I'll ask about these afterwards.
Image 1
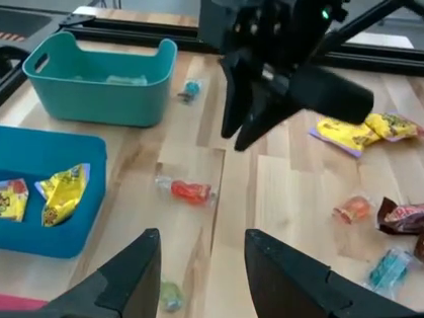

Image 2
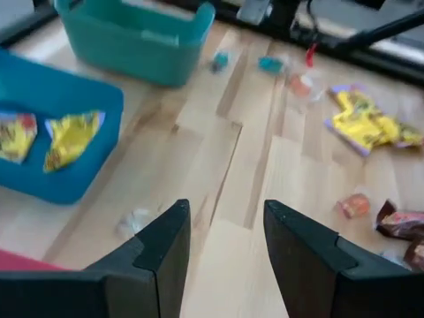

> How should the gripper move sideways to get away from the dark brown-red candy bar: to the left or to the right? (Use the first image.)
left
